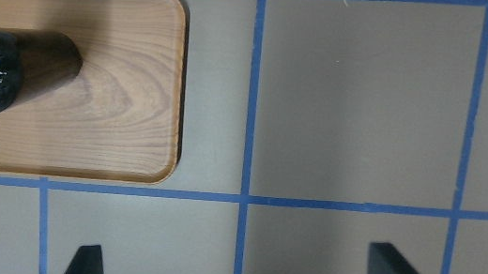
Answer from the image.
### how far is the tray seen at (131, 116) off the gripper centerline, left or right? Give it in centimeters.
The left-right offset of the tray seen at (131, 116) with respect to the end effector is 9 centimetres to the left.

### Estimate depth: the tray seen at (131, 116). Give it in centimeters.
In camera coordinates, the tray seen at (131, 116) has a depth of 50 centimetres.

